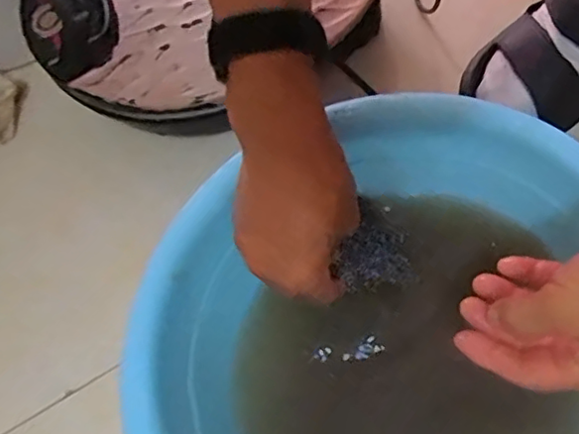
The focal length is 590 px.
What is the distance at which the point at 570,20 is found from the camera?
19.36 inches

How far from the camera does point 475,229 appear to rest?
451 mm

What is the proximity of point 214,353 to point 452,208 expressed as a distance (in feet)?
0.672

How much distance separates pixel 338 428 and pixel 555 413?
161mm

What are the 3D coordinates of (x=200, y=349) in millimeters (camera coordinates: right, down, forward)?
(-51, 86, 407)

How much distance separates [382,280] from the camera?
1.491ft

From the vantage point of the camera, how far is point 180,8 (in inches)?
20.09

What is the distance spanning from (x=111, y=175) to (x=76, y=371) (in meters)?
0.187

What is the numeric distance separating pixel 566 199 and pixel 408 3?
34.5 cm

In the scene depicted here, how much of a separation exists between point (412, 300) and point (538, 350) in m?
0.152

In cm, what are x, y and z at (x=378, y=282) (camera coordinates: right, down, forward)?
(7.2, 5.1, 45.3)

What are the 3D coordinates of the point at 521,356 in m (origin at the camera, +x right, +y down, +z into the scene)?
(0.133, 0.080, 0.317)

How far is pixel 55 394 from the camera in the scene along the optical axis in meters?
0.514

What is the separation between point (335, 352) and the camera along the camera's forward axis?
0.448m

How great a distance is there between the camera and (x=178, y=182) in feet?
1.949

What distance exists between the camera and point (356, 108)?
417 mm

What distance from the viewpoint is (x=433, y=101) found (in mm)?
405

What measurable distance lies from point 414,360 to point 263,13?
0.275 meters
